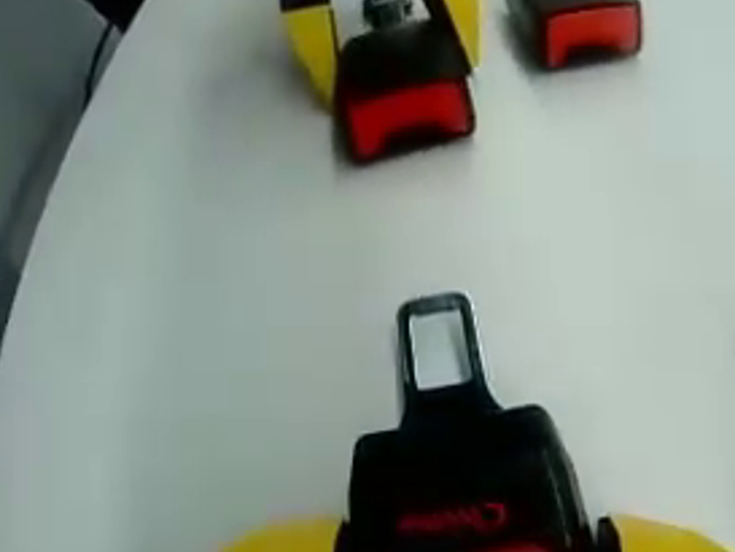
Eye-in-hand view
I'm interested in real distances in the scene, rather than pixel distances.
Measured point to point, the spot at pixel <464, 286> and the spot at pixel <92, 416> are 14cm apart.
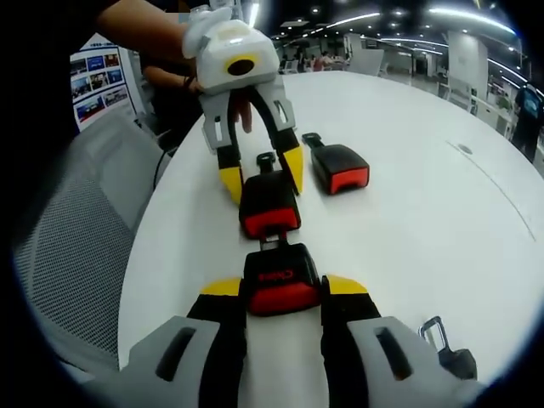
Measured point to point, the spot at pixel <281, 113> and the spot at pixel <297, 191> are 9cm apart.
